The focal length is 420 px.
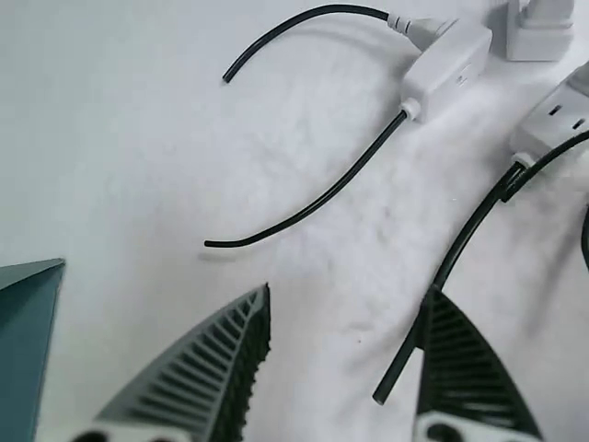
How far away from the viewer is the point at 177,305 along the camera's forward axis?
0.656 feet

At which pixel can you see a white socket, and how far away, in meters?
(444,66), 0.191 meters

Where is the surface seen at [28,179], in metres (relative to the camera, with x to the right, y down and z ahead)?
(-0.151, -0.022, 0.247)

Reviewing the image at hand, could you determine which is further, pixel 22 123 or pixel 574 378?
pixel 22 123

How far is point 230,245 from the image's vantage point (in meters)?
0.197

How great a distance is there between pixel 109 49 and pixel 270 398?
0.234 metres

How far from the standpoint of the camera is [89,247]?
221mm

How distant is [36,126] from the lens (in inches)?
10.29

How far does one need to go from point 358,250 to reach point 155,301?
100mm

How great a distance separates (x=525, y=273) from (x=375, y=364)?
0.237 ft

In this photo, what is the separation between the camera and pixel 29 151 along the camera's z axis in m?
0.255

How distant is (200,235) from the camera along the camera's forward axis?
211 millimetres

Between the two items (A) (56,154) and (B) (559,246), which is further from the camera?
(A) (56,154)

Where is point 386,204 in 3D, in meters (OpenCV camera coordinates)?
(0.048, -0.005, 0.197)

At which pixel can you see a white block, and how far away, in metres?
(542,27), 0.194 metres

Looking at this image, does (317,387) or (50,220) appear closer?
(317,387)

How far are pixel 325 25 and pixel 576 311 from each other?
19.2 cm

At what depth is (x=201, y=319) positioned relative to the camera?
19.5 centimetres

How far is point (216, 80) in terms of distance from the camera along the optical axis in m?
0.246
